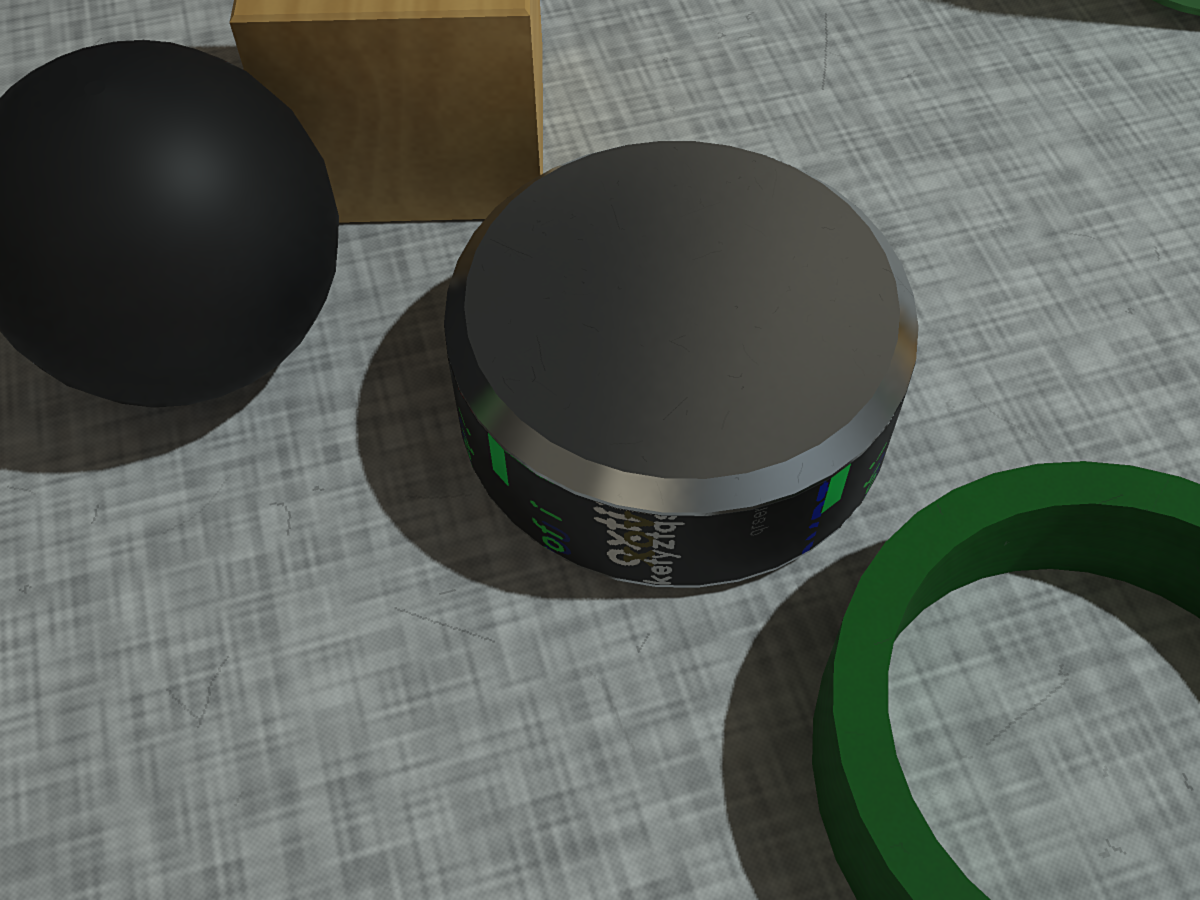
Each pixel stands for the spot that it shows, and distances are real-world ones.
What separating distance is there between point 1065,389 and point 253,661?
0.166 meters

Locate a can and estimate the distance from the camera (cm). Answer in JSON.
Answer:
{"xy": [678, 360], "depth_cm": 21.5}

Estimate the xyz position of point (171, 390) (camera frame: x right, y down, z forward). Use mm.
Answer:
(-76, -11, 224)

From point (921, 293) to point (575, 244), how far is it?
3.25 inches

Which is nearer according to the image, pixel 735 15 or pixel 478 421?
pixel 478 421

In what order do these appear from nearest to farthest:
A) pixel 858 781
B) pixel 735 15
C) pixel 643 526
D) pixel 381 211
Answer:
pixel 858 781 → pixel 643 526 → pixel 381 211 → pixel 735 15

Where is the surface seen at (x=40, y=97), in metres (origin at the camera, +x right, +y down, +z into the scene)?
(-0.092, -0.058, 0.207)

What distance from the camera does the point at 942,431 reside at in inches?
9.81

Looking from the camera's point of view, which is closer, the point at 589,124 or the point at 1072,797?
the point at 1072,797

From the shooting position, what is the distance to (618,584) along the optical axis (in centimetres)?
23.1

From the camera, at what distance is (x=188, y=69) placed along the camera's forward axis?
0.704ft

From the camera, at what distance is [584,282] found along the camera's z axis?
0.738ft

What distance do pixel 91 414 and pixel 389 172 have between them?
0.079m

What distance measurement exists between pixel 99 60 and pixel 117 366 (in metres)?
0.051

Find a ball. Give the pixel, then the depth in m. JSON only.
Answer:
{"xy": [158, 224], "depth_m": 0.204}

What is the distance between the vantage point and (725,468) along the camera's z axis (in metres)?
0.204

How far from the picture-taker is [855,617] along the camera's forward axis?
0.201m

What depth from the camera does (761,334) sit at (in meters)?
0.218

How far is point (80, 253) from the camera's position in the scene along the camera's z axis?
7.99 inches
